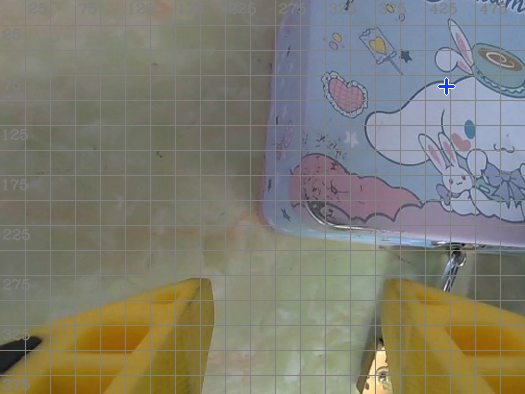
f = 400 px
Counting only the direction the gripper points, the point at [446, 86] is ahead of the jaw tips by 9 cm.
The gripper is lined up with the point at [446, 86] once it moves 6 cm to the right and 1 cm up.
